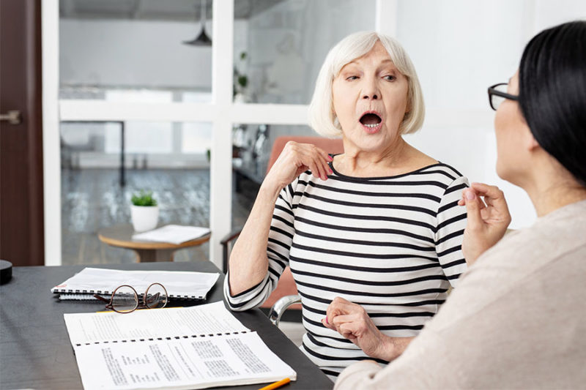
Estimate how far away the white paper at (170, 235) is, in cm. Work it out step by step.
Opposite edges: (131, 238), (210, 230)
Physical span ≈ 37.9 cm
Apparent span = √((210 − 131)² + (238 − 230)²) = 79 px
Focal length ≈ 630 px
Distance from the camera = focal length × physical span / apparent span = 630 × 37.9 / 79 = 302.2 cm
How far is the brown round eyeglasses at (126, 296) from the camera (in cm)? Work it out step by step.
Opposite edges: (94, 297), (164, 286)
Physical span ≈ 15.6 cm
Apparent span = √((164 − 94)² + (297 − 286)²) = 71 px
Distance from the camera = focal length × physical span / apparent span = 630 × 15.6 / 71 = 138.4 cm
